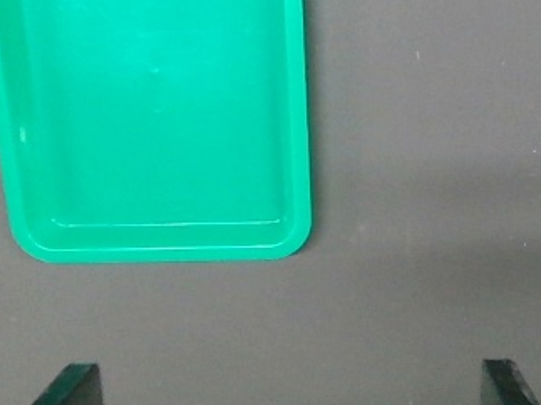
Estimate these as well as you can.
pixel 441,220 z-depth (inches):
22.5
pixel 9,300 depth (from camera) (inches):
25.5
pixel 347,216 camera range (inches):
22.9
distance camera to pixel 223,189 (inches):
23.1
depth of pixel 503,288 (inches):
23.0
